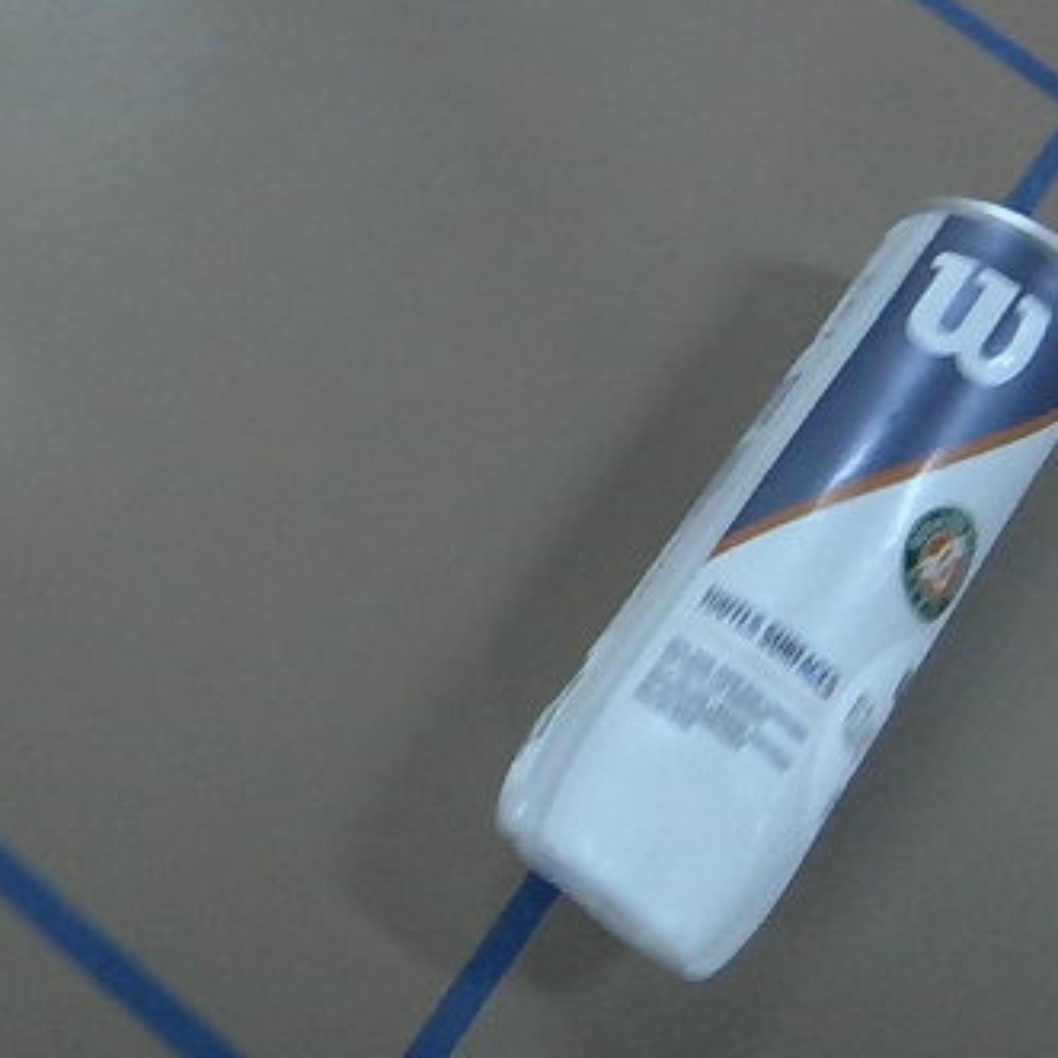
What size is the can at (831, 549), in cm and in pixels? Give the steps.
Actual span ≈ 22.1 cm
Edge pixels: (590, 912), (1043, 231)
Span in the image = √((1043 - 590)² + (912 - 231)²) = 818 px
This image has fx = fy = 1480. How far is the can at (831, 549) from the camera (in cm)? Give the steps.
Distance = focal length × actual span / span in the image = 1480 × 22.1 / 818 = 40.0 cm
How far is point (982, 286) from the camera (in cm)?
41.0
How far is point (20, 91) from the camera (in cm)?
47.1
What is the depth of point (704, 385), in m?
0.471
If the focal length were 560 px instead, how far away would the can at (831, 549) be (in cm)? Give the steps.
Distance = focal length × actual span / span in the image = 560 × 22.1 / 818 = 15.1 cm
